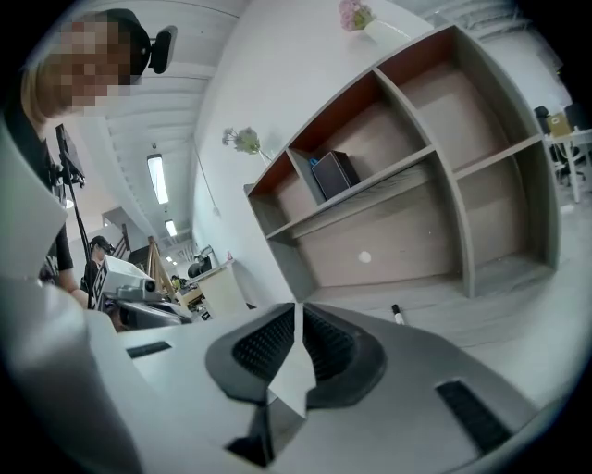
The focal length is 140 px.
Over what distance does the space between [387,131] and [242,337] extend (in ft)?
1.404

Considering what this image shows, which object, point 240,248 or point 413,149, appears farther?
point 240,248

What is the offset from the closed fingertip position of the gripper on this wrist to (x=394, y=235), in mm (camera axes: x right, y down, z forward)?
(270, -58, 220)

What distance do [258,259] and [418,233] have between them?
900 millimetres

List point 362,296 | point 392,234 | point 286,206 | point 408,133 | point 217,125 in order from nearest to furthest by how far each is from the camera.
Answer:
point 408,133 → point 392,234 → point 362,296 → point 286,206 → point 217,125

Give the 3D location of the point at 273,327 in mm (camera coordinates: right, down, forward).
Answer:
(-14, 56, 78)

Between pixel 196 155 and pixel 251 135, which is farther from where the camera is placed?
pixel 196 155

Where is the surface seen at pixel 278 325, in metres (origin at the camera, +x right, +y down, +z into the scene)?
(-0.011, 0.058, 0.083)

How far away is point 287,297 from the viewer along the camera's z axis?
0.866m

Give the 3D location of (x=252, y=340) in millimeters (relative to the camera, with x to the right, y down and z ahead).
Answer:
(-23, 55, 63)

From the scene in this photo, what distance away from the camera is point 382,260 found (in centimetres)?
37.2

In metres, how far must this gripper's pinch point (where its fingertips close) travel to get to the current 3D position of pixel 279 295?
0.900

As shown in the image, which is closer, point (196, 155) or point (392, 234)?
point (392, 234)

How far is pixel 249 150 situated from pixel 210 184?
945mm

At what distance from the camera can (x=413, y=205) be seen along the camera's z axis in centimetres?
27.1

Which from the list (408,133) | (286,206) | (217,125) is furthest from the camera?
(217,125)

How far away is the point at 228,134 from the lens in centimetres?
45.8

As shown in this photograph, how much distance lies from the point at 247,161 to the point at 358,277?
2.531ft

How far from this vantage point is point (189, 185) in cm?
191.1

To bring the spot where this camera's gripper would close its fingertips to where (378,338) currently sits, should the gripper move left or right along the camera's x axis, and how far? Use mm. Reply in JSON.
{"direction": "right", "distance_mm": 49}

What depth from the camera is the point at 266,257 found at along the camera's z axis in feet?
2.841

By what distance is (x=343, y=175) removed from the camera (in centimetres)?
29.7

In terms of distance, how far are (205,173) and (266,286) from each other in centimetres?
124.8

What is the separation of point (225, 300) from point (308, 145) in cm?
117.4

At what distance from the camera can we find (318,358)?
0.265ft

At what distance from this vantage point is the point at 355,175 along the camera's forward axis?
324mm

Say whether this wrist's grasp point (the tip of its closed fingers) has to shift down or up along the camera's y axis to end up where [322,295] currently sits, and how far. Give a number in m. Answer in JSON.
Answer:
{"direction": "down", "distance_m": 0.185}
